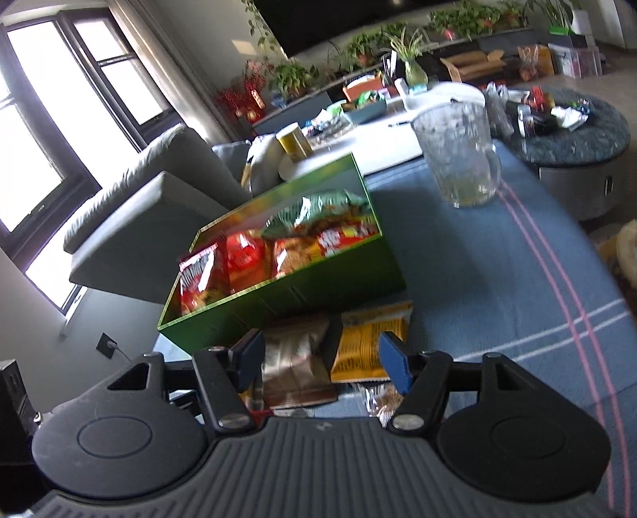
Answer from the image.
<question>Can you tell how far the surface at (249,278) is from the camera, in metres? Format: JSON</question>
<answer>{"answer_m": 0.36}</answer>
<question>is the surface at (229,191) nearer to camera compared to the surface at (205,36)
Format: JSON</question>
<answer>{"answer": true}</answer>
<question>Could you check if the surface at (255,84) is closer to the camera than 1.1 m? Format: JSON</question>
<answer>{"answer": false}</answer>
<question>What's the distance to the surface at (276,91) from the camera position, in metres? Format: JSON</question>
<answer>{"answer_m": 2.11}</answer>
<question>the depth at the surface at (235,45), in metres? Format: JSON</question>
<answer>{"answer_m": 1.91}</answer>
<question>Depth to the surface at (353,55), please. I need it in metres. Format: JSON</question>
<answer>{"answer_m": 1.87}</answer>
